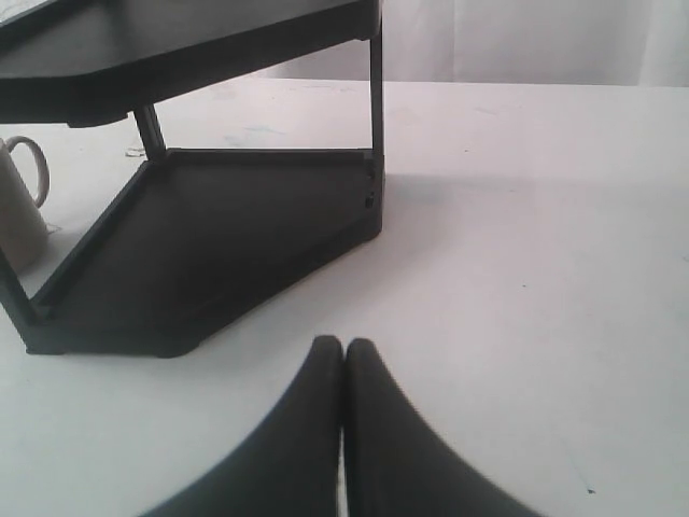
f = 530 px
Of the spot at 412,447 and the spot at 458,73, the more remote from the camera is the spot at 458,73.
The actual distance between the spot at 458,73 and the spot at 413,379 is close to 485 millimetres.
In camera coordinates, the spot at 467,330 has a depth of 321 millimetres.
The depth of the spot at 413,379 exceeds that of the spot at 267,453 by 222 millimetres.
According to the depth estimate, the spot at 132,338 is 325 millimetres from the camera.
